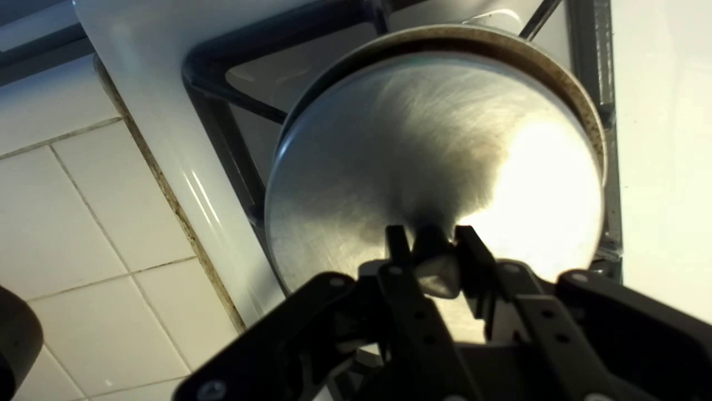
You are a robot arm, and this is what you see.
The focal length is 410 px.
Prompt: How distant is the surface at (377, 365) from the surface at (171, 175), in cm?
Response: Going straight from the surface at (171, 175) to the surface at (377, 365) covers 22.4 cm.

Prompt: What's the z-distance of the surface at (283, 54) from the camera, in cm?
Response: The surface at (283, 54) lies at roughly 26.0 cm from the camera.

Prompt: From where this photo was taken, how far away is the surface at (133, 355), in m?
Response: The surface at (133, 355) lies at roughly 0.362 m from the camera.

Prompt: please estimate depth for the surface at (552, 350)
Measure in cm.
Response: The surface at (552, 350) appears at a camera distance of 8.4 cm.

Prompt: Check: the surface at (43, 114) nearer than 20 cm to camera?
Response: no

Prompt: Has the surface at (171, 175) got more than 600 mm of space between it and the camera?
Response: no

